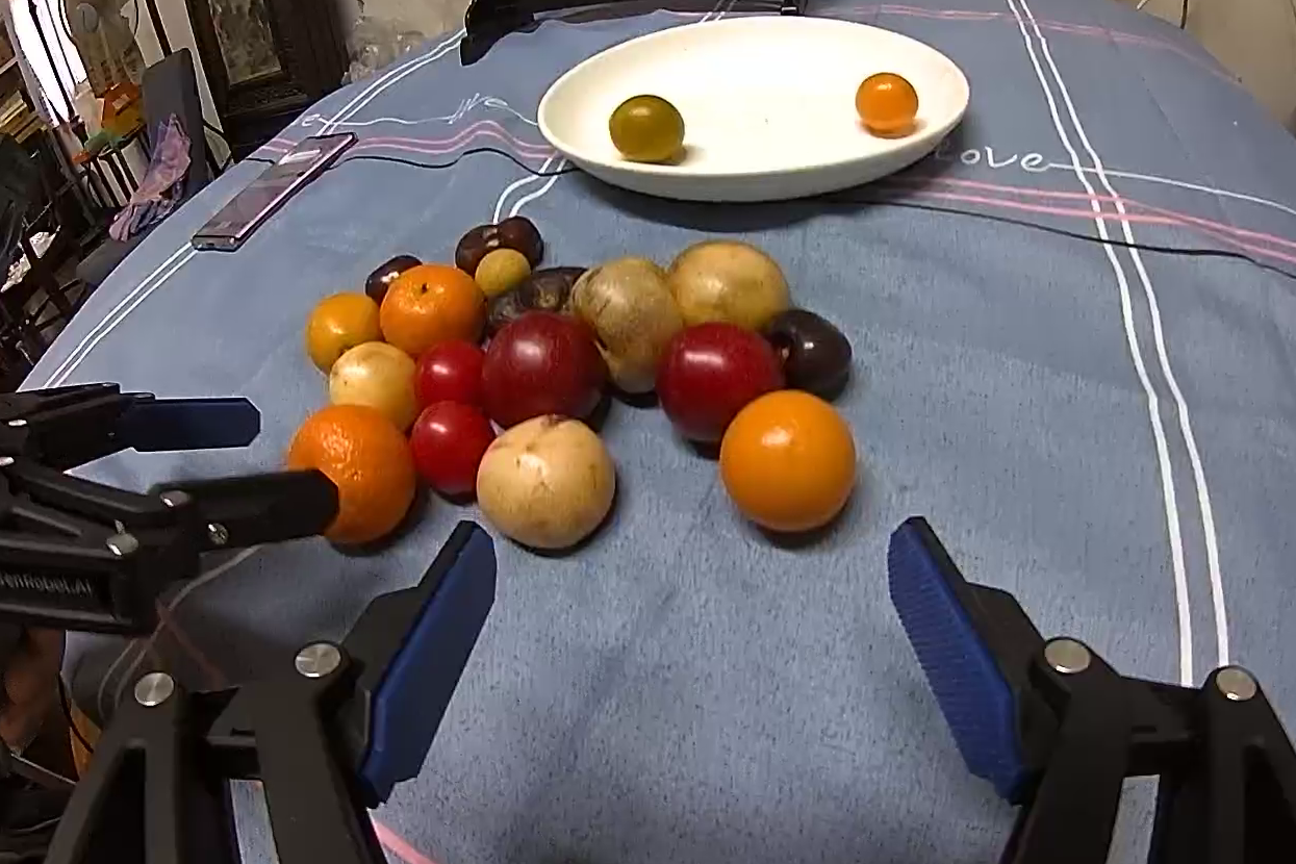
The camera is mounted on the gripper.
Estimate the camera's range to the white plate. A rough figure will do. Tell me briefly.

Approximately 399 mm.

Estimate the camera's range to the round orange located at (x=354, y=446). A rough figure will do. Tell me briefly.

Approximately 173 mm.

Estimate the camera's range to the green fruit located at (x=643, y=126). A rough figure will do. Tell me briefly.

Approximately 312 mm.

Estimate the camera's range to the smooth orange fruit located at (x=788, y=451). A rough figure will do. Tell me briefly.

Approximately 158 mm.

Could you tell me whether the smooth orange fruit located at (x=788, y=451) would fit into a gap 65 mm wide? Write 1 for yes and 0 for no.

1

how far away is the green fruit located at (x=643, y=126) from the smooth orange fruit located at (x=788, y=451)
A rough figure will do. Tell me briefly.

Around 216 mm, point to point.

